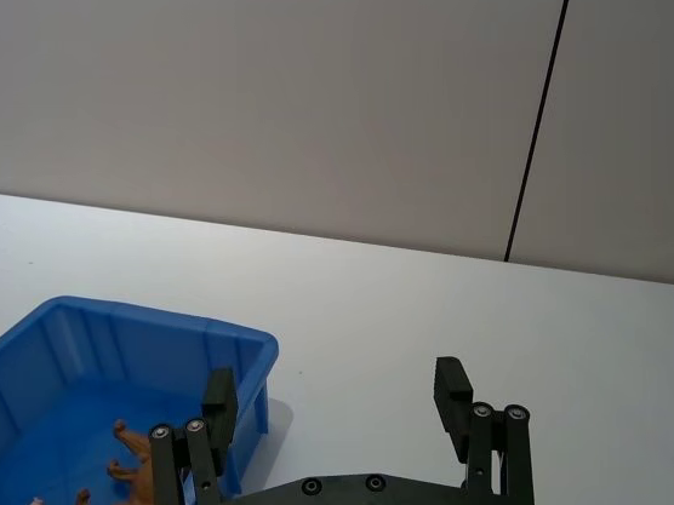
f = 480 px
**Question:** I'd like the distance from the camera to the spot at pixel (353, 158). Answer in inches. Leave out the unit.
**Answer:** 20.4

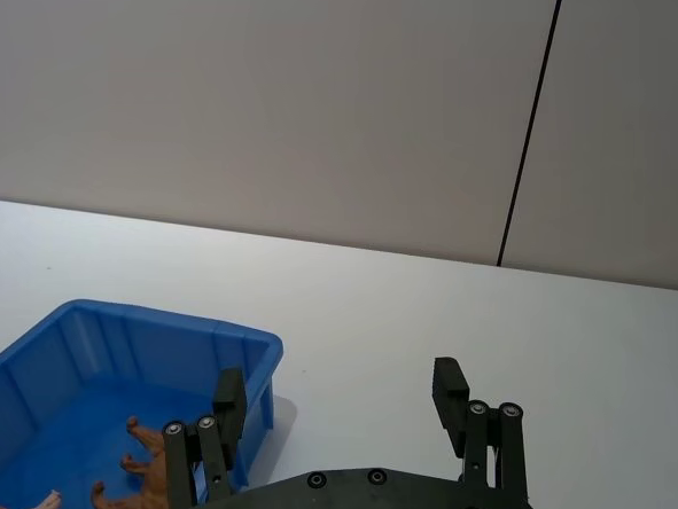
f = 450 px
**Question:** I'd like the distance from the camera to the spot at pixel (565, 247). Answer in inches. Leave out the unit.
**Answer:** 20.1

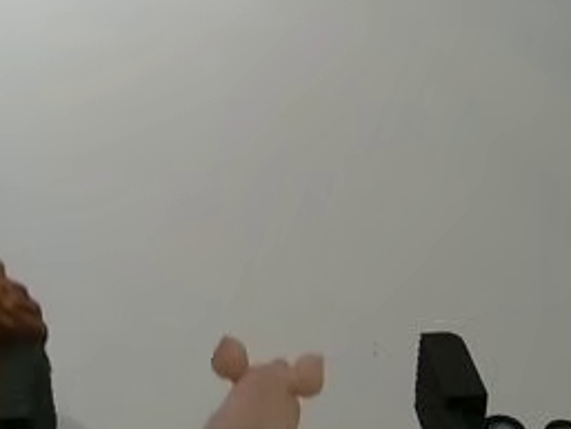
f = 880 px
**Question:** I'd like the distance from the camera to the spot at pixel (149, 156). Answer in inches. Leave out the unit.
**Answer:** 15.0

